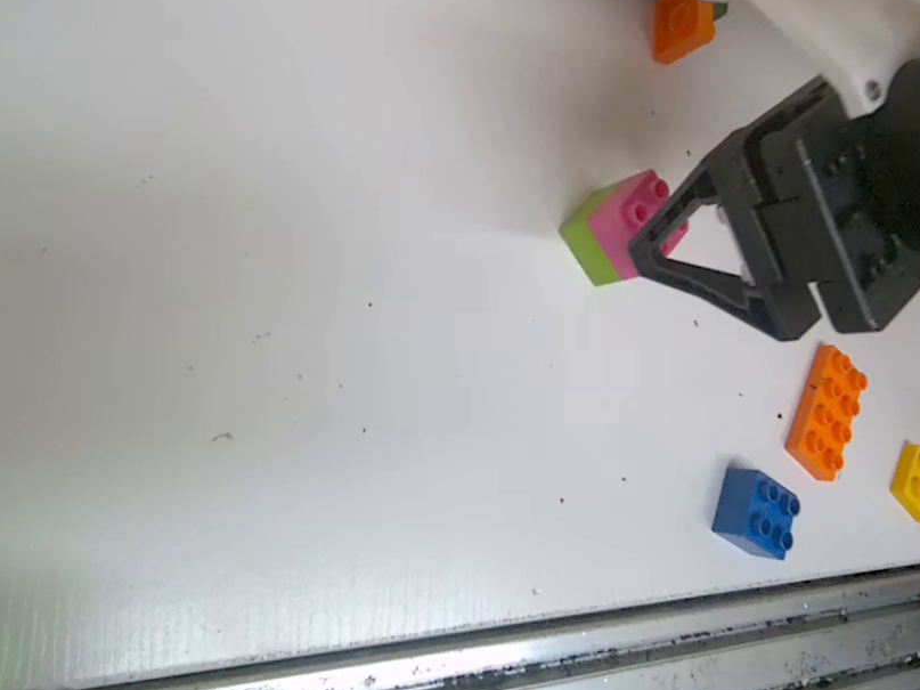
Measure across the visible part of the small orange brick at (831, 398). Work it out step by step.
True size ≈ 6.5 cm
Opposite edges: (808, 472), (845, 355)
Size in the image = √((845 − 808)² + (472 − 355)²) = 123 px
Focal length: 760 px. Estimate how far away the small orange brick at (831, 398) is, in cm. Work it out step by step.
Depth = focal length × true size / size in the image = 760 × 6.5 / 123 = 40.2 cm
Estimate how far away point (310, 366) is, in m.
0.283
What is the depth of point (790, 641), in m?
0.386
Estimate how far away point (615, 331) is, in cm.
35.5
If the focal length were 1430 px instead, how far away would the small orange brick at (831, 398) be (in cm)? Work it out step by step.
Depth = focal length × true size / size in the image = 1430 × 6.5 / 123 = 75.6 cm
